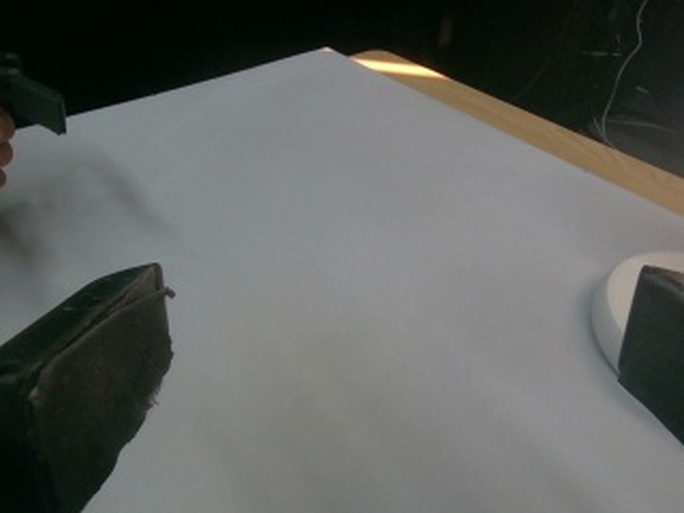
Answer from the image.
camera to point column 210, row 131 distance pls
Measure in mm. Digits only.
476
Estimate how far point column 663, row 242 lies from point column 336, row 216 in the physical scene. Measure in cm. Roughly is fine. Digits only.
25
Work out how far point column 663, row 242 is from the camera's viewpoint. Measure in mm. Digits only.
351
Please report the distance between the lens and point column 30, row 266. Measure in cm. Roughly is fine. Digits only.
33
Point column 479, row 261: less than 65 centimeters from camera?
Yes.
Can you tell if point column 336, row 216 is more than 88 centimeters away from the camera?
No.
